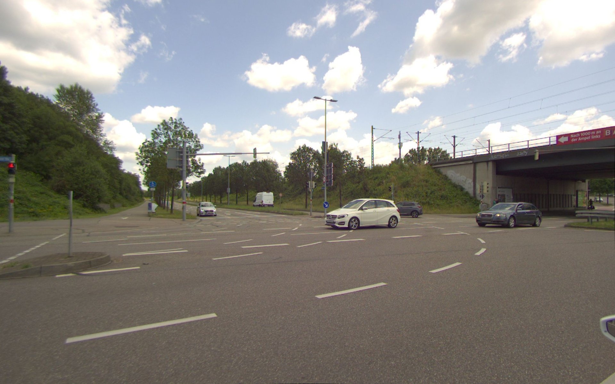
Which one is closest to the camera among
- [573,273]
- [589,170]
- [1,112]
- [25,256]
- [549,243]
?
[573,273]

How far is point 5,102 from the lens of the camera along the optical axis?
104ft

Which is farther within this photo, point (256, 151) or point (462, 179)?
point (462, 179)

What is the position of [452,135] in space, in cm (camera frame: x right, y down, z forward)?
(3104, -1234, 6864)

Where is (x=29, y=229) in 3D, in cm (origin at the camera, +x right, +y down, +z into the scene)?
(-1350, 163, 1521)

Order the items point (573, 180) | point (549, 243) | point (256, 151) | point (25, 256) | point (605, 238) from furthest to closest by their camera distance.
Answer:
point (573, 180) > point (256, 151) > point (605, 238) > point (549, 243) > point (25, 256)

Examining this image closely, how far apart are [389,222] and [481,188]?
845 inches

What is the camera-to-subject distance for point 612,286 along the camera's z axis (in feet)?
17.8

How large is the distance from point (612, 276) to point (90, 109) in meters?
55.0

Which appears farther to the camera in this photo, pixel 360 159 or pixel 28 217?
pixel 360 159

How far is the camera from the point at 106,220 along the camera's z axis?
2108cm

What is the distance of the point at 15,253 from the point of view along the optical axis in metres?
7.75

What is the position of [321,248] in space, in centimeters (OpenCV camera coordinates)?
(31, 145, 874)

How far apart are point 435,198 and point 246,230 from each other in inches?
1208

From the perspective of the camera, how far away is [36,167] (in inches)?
1370

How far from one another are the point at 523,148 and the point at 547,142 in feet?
7.58

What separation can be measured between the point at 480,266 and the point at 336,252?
3.29m

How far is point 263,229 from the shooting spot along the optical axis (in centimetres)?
1467

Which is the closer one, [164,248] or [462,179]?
[164,248]

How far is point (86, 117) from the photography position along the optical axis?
42244 mm

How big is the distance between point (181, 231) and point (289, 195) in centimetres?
6447

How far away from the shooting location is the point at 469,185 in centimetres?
4160

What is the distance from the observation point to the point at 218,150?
2673cm
